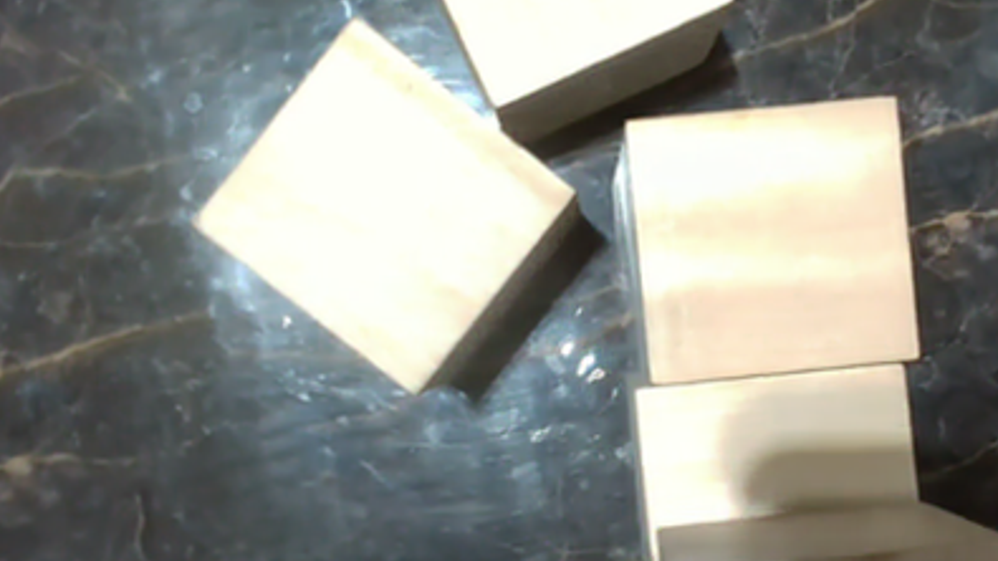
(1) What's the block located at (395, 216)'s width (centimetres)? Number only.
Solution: 6.3
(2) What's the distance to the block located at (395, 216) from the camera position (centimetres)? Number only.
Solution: 24.7
